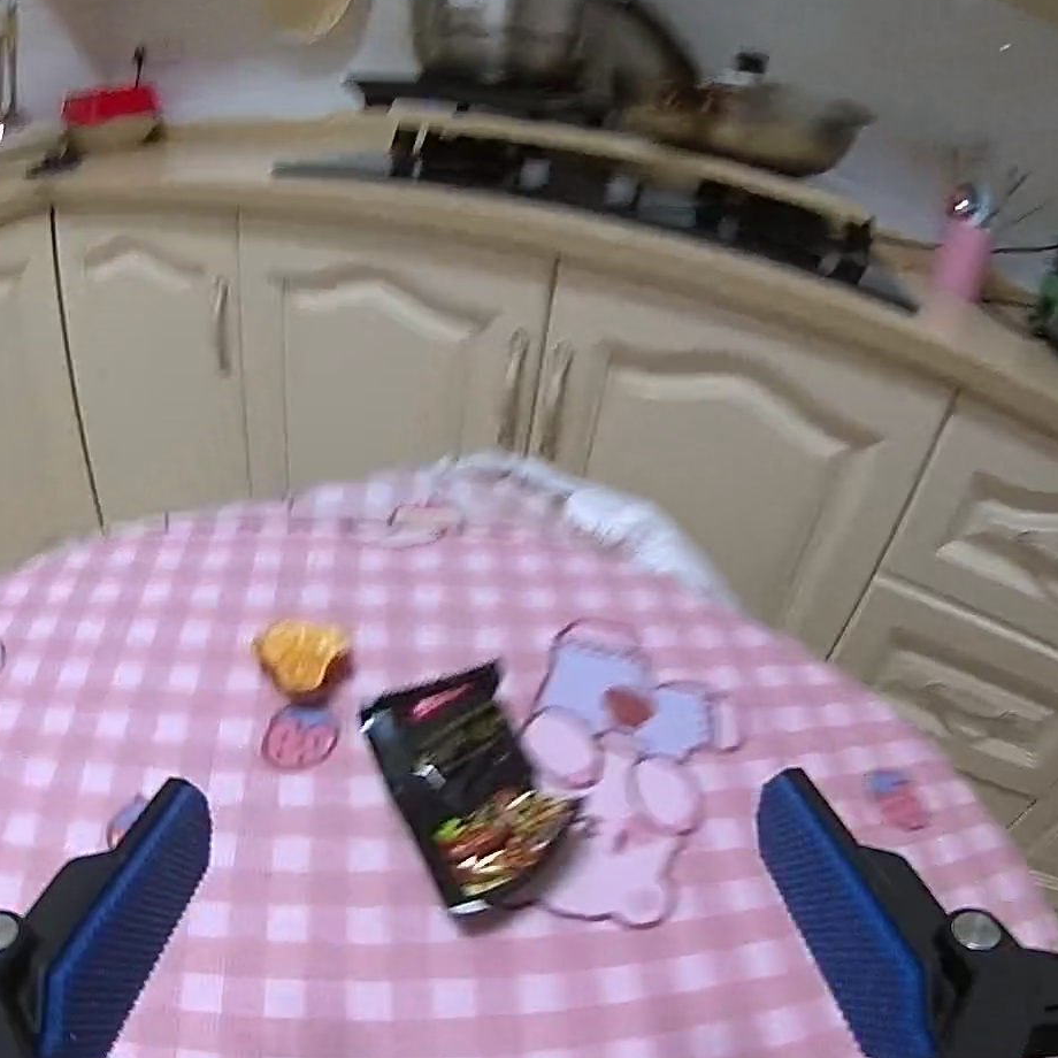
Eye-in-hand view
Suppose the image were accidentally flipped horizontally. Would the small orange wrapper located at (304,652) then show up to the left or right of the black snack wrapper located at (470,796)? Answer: right
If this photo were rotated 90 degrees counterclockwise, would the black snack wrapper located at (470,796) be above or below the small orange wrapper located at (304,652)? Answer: above
